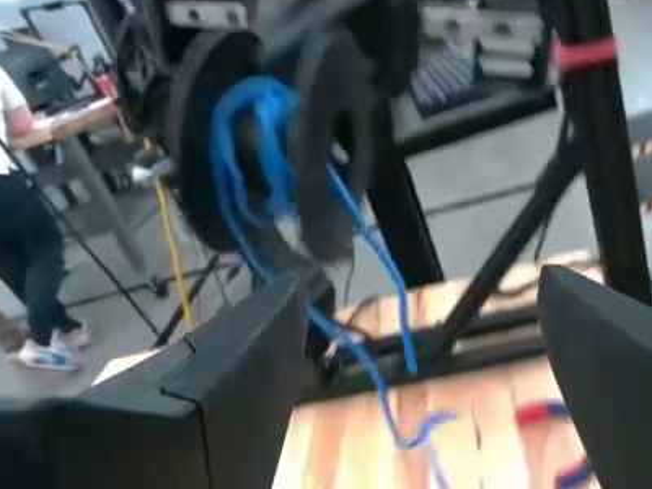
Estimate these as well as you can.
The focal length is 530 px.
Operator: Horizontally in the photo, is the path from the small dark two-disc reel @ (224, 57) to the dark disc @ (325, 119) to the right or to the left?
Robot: Right.
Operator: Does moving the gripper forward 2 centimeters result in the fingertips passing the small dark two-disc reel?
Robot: No.
